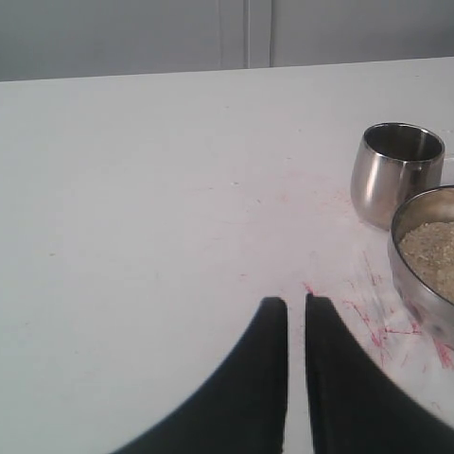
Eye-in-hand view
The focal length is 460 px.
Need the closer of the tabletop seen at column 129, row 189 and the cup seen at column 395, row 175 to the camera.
The cup.
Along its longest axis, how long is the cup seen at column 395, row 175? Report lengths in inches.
Roughly 4.4 inches.
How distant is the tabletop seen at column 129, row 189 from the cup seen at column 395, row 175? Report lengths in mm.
Roughly 282 millimeters.
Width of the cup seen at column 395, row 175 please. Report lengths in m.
Roughly 0.078 meters.
